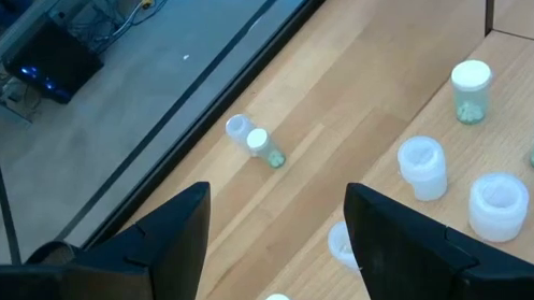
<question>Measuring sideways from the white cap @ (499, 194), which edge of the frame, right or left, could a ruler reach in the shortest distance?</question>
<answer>Right.</answer>
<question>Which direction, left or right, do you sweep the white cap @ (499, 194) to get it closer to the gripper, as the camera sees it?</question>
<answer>Left.</answer>
